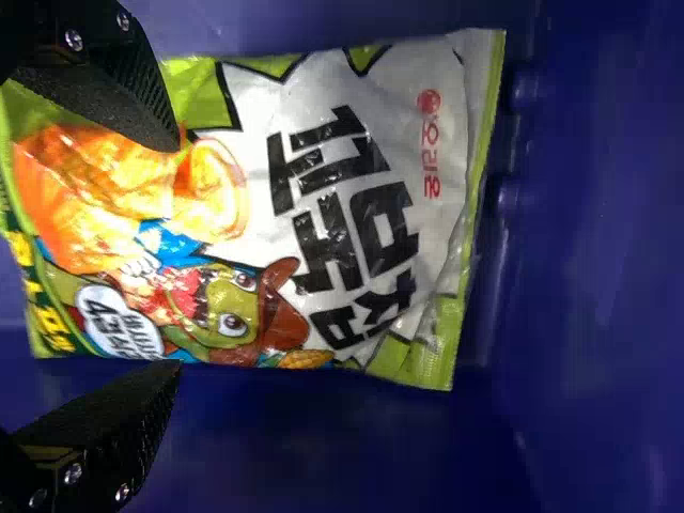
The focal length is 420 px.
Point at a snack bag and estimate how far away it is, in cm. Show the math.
Location: (300, 239)
Edges: (227, 363), (252, 57)
Size in pixels = √((252 − 227)² + (363 − 57)²) = 307 px
Actual size ≈ 14.1 cm
Depth = focal length × actual size / size in pixels = 420 × 14.1 / 307 = 19.3 cm
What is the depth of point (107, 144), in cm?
17.3
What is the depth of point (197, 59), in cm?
18.5
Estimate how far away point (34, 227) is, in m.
0.182
